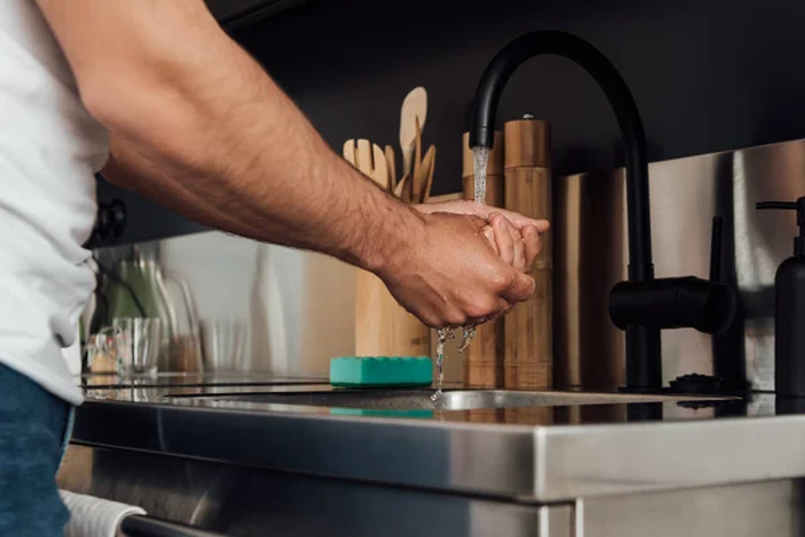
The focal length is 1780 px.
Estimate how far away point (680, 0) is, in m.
1.95
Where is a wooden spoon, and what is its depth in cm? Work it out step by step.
Location: (409, 122)
Edges: (403, 173), (419, 86)
Size in the image = sqrt((419 - 403)^2 + (173 - 86)^2) = 88 px
Actual size: about 10.9 cm
Depth = focal length * actual size / size in the image = 1780 * 10.9 / 88 = 220.5 cm
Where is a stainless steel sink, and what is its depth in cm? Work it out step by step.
Location: (442, 402)
Edges: (204, 398), (723, 398)
Size in the image = 723 - 204 = 519 px
Actual size: about 53.5 cm
Depth = focal length * actual size / size in the image = 1780 * 53.5 / 519 = 183.5 cm
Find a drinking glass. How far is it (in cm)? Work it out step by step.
Location: (138, 344)
Edges: (137, 373), (138, 317)
Size in the image = sqrt((138 - 137)^2 + (373 - 317)^2) = 56 px
Actual size: about 8.1 cm
Depth = focal length * actual size / size in the image = 1780 * 8.1 / 56 = 257.5 cm
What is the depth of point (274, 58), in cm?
259.5
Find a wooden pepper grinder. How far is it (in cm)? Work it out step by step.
Location: (538, 207)
Edges: (530, 116), (533, 387)
Size in the image = sqrt((533 - 530)^2 + (387 - 116)^2) = 271 px
Actual size: about 29.7 cm
Depth = focal length * actual size / size in the image = 1780 * 29.7 / 271 = 195.1 cm
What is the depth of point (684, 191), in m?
1.91
